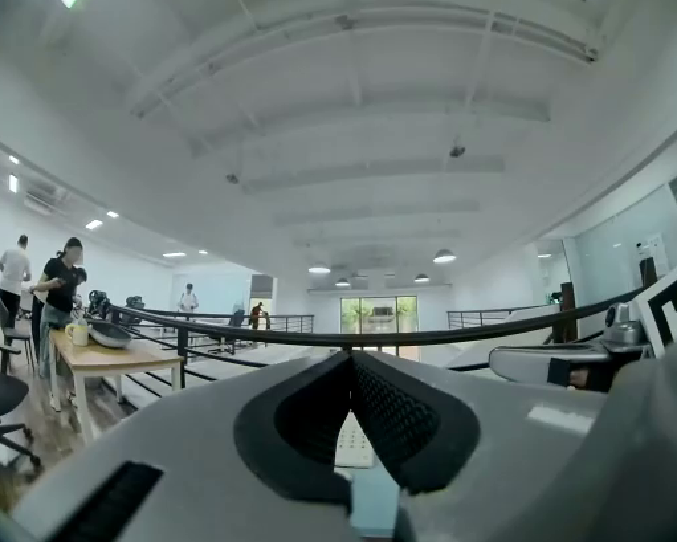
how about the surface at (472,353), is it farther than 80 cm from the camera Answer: Yes.
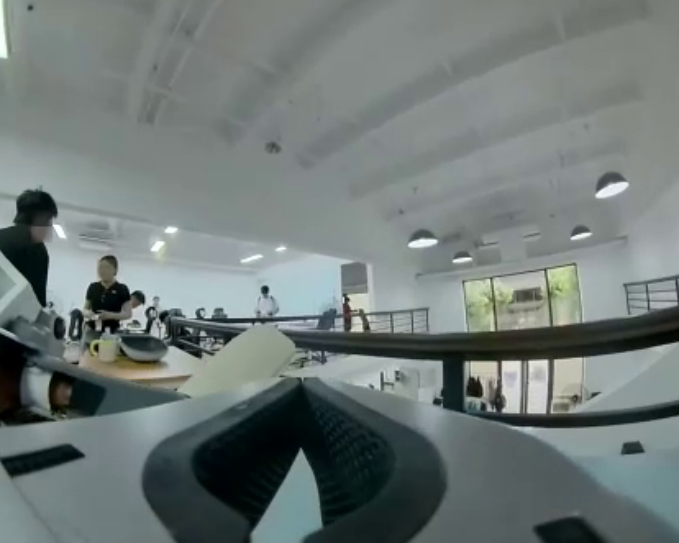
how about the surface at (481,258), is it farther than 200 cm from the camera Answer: Yes.
